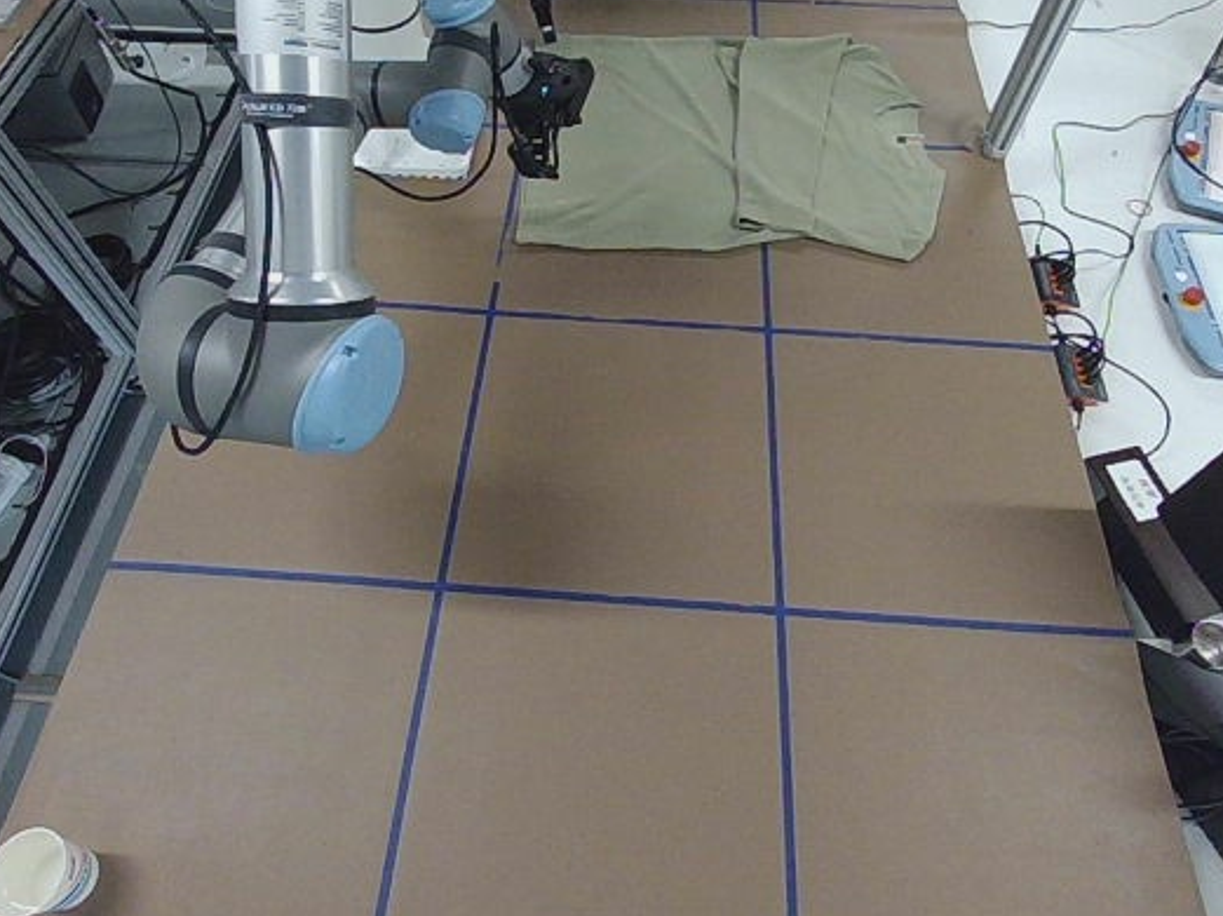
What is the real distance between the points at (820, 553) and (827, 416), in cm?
19.5
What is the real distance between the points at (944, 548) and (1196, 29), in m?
1.441
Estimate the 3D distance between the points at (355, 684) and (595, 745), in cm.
27.3
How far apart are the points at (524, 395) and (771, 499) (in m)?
0.351
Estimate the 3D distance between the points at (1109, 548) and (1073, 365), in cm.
32.5
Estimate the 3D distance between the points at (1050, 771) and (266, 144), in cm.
97.1
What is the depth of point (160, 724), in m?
0.934
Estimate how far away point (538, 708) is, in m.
0.946
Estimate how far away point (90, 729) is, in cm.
93.1
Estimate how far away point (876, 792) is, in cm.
89.7
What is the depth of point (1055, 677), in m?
0.963
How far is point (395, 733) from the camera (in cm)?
93.1
